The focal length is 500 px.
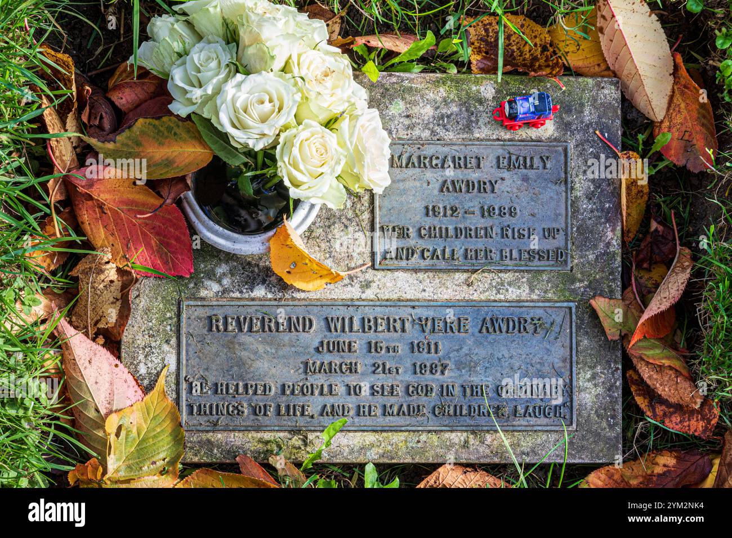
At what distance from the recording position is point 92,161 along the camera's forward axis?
2318 mm

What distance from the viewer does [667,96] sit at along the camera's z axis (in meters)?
2.55

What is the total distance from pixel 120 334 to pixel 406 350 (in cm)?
137

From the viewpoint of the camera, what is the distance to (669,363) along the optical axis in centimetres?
246

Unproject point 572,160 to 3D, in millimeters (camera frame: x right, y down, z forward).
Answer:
(1041, -548, 2521)

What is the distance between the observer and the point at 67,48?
2.50 metres

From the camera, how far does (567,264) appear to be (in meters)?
2.51

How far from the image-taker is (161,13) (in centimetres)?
248

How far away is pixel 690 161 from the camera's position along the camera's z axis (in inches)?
101

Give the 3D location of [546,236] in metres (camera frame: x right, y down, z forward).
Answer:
(0.90, -0.16, 2.50)

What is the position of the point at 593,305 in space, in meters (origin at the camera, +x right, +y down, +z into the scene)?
(1.13, 0.18, 2.50)

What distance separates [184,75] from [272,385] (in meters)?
1.42

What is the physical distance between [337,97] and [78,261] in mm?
1544

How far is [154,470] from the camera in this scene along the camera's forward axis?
2.24 metres

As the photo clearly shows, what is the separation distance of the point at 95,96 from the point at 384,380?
1913 millimetres

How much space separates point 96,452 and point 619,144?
2.92 metres

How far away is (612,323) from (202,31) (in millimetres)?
2290

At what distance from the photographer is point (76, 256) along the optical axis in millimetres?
2449
